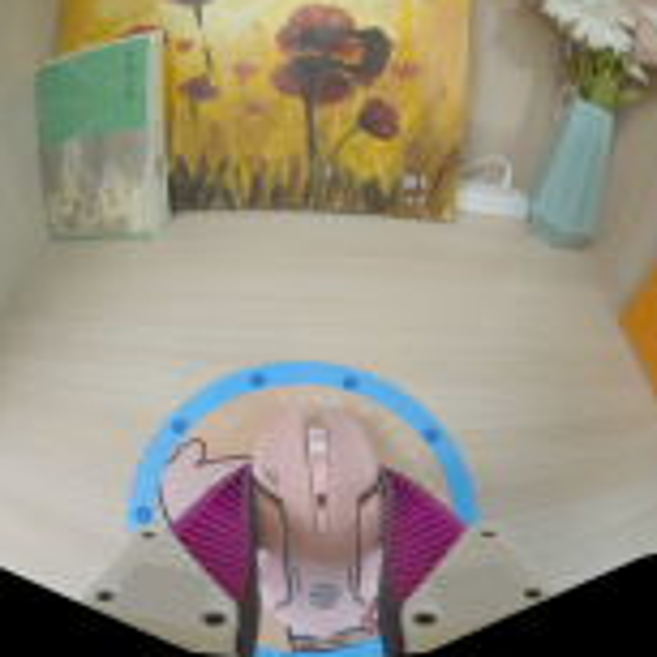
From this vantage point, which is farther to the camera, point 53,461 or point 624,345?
point 624,345

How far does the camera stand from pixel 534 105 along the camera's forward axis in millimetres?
393

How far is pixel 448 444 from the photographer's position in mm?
235

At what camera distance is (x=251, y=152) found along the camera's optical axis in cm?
37.5

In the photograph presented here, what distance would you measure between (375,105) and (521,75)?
0.240 m

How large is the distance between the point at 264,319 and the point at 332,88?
250mm

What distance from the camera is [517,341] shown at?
0.996 feet

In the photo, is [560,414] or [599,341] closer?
[560,414]

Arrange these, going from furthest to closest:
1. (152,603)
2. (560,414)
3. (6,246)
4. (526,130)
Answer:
1. (526,130)
2. (6,246)
3. (560,414)
4. (152,603)

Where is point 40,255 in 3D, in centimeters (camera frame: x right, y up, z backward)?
(-36.4, 9.3, -36.7)

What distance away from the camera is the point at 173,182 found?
0.394 m

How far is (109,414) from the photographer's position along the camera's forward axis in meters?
0.235

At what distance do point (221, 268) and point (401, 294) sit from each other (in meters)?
0.172

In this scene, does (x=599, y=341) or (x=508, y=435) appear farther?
(x=599, y=341)

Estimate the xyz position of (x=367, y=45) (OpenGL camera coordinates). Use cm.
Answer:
(4.4, 28.9, -30.2)

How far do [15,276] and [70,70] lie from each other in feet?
0.828

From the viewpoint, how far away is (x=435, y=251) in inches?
15.12

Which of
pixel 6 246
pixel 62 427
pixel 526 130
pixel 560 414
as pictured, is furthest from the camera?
pixel 526 130

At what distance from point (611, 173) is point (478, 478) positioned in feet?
1.430

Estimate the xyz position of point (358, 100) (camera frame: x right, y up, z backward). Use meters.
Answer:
(0.034, 0.236, -0.339)

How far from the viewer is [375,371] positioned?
27.6 centimetres

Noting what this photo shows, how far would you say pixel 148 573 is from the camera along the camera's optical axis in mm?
72

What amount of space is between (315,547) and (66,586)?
0.588 ft
